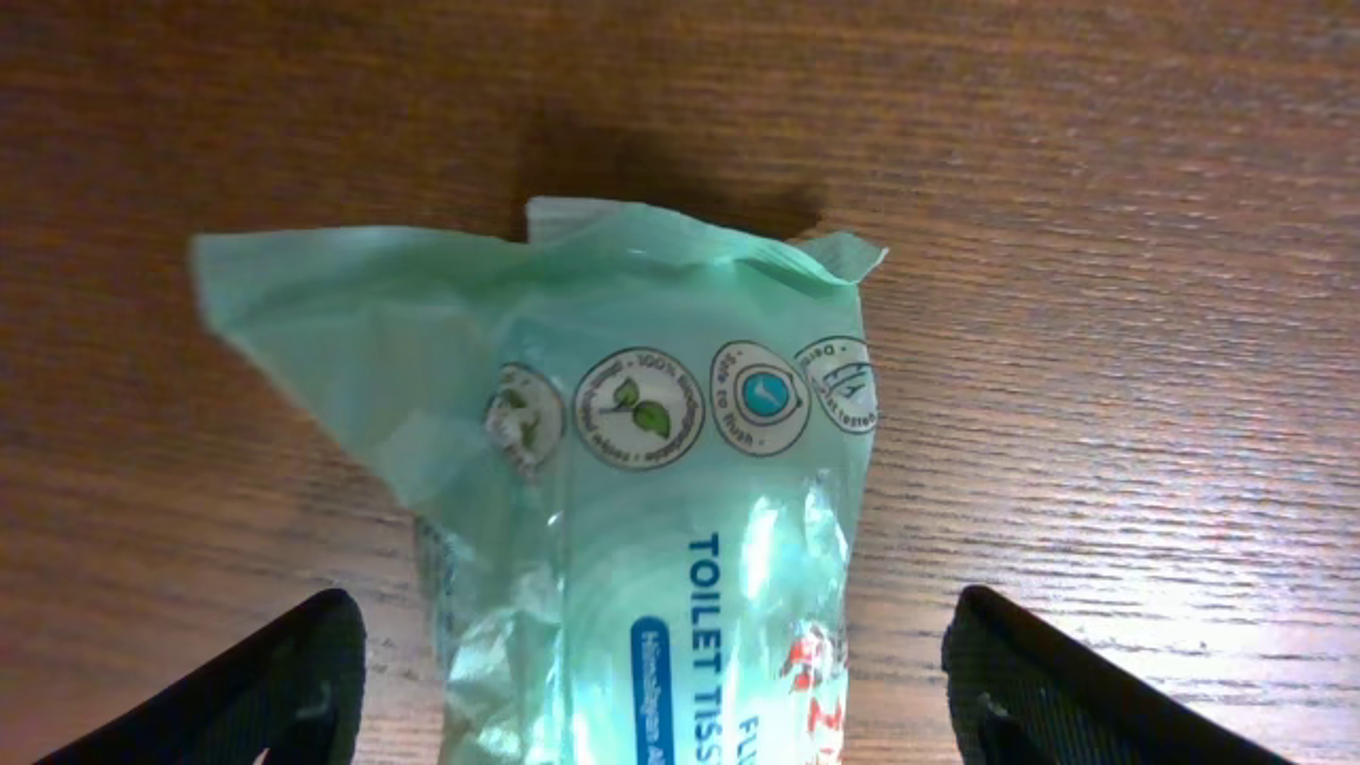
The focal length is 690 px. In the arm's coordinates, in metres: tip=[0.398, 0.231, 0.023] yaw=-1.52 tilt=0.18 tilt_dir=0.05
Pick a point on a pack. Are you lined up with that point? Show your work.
Pack: at (640, 468)
Where the gripper would land: (676, 628)
Gap right in the image ≈ -0.005 m
Gap up in the image ≈ 0.027 m
Image right, in the arm's axes = (cos(yaw), sin(yaw)) = (cos(-1.52), sin(-1.52)) = (0.051, -0.999)
Image up, in the arm's axes = (-sin(yaw), cos(yaw)) = (0.999, 0.051)
Move = gap right · image right + gap up · image up = -0.005 · (0.051, -0.999) + 0.027 · (0.999, 0.051) = (0.027, 0.006) m
New position = tip + move = (0.398, 0.231) + (0.027, 0.006) = (0.425, 0.237) m
Length of the move = √(0.027² + 0.006²) = 0.028 m
Lined up (within 0.02 m)? 0.028 ≥ 0.02, so no
